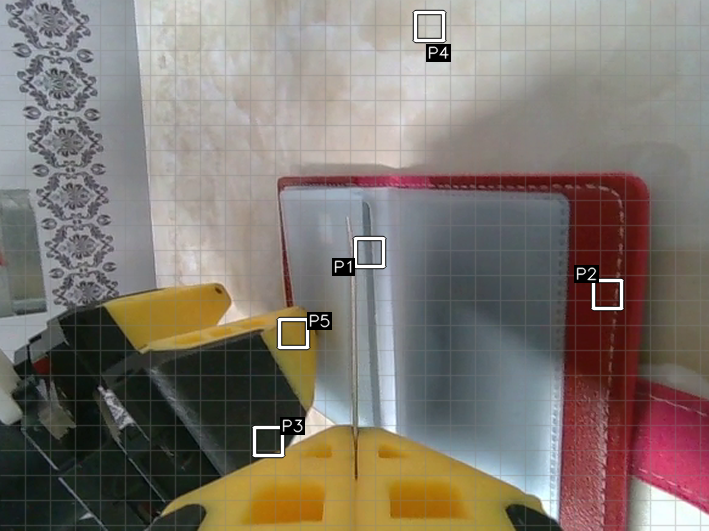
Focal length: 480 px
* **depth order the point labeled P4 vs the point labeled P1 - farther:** the point labeled P1
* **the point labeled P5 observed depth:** 17.5 cm
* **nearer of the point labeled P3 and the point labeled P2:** the point labeled P2
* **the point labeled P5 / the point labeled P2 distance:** 10.9 cm
